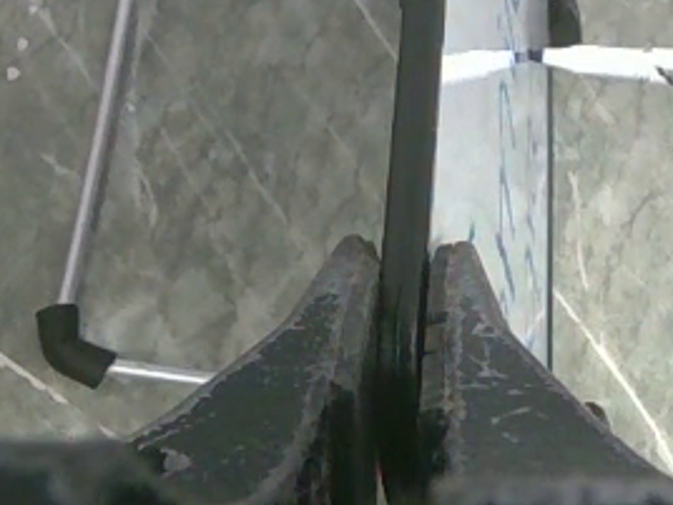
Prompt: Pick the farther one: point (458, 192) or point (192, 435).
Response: Point (458, 192)

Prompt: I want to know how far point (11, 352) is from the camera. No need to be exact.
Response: 304 mm

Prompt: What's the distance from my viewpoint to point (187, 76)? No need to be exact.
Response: 354 mm

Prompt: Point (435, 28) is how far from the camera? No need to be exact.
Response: 149 mm

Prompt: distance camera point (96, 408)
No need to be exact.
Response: 307 mm

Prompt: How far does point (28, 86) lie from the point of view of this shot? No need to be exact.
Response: 333 mm

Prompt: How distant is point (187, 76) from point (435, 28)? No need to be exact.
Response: 216 mm

